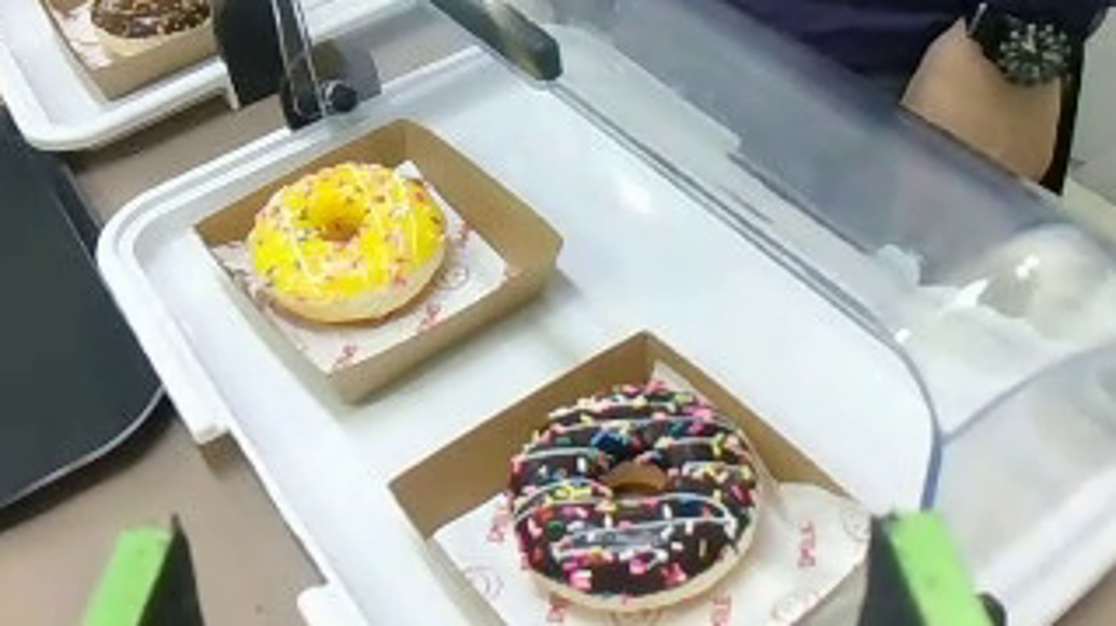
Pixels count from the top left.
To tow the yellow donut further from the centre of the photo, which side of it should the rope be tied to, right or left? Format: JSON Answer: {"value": "left"}
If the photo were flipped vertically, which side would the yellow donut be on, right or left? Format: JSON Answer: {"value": "left"}
